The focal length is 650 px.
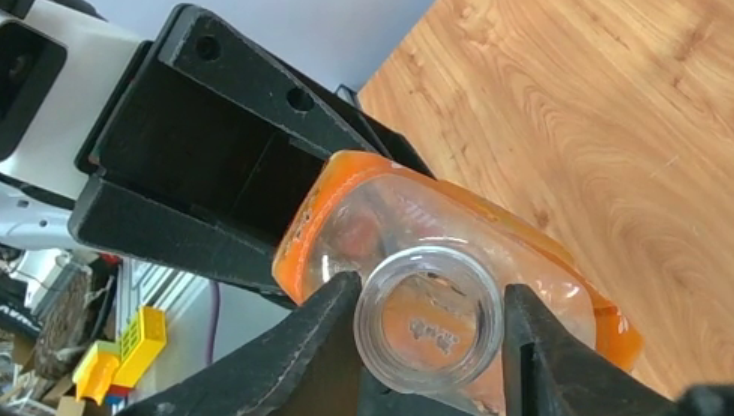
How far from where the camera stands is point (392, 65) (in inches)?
29.54

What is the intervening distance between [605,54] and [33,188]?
1.353 feet

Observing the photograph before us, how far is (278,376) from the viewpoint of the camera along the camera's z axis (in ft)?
0.296

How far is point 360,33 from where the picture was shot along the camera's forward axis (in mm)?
766

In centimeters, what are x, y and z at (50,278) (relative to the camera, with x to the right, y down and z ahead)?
(-63.3, 14.3, 140.3)

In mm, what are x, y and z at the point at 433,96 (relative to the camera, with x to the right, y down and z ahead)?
(70, -115, 666)

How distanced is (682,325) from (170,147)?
0.310 m

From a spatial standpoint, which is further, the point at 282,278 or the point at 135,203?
the point at 135,203

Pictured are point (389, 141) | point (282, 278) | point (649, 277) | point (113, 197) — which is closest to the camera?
point (282, 278)

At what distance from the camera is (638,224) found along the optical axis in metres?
0.421

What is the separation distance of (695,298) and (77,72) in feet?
1.128

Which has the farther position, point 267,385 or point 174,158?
point 174,158

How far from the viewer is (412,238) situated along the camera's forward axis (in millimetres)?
168

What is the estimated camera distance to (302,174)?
255 millimetres

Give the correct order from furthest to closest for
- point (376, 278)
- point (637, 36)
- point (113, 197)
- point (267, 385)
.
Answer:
1. point (637, 36)
2. point (113, 197)
3. point (376, 278)
4. point (267, 385)

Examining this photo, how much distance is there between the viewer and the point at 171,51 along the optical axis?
0.689ft

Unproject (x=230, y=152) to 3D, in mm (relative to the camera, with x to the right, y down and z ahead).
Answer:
(-47, -20, 239)

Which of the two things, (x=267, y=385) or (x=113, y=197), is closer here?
(x=267, y=385)

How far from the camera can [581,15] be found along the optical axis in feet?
1.759

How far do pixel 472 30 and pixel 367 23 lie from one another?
154mm

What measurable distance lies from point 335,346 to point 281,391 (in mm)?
20

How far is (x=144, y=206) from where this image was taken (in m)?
0.216

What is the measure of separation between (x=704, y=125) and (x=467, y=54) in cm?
28.7
